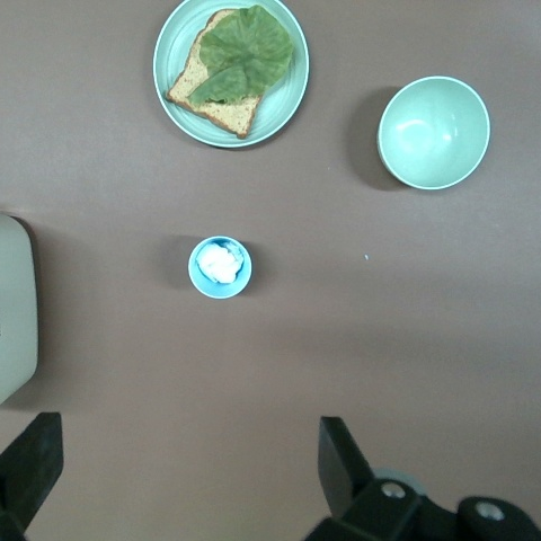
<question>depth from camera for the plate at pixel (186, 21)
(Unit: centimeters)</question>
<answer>56.2 cm.</answer>
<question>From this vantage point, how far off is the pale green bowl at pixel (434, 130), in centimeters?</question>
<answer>56.8 cm.</answer>
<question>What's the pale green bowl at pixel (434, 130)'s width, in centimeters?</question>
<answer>13.1 cm.</answer>
